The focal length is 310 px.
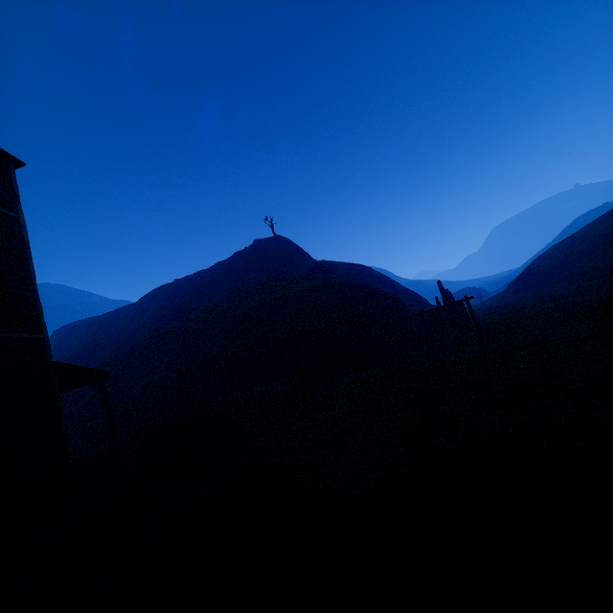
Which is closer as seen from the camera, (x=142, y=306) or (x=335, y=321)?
(x=335, y=321)

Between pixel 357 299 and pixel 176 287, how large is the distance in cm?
3827

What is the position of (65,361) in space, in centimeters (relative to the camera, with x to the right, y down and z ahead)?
(-3370, 770, 4288)

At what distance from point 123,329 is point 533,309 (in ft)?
174

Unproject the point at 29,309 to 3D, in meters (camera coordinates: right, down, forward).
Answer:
(-8.32, 0.10, 9.20)

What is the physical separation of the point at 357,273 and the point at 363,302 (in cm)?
1971

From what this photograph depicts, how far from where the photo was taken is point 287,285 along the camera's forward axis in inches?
1212

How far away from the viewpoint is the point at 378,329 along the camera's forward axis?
2072cm

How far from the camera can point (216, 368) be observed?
19.3m

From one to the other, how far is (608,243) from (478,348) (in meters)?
27.5

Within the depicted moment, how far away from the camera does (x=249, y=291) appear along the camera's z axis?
1345 inches

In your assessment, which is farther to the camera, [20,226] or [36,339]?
[20,226]

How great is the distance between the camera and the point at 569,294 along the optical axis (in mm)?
23031

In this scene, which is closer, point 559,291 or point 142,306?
point 559,291

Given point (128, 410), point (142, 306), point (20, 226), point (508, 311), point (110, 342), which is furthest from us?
point (142, 306)

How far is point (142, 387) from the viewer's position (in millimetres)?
22812

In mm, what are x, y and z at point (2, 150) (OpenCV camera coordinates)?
(-9682, -4955, 9758)

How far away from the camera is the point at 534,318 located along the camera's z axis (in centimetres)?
1662

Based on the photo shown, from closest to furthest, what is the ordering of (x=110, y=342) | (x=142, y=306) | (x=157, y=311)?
(x=110, y=342), (x=157, y=311), (x=142, y=306)

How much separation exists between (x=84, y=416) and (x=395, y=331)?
75.7 ft

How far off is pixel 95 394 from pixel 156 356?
5.36 meters

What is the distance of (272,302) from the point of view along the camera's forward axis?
84.1 ft

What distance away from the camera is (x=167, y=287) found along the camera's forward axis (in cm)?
5322
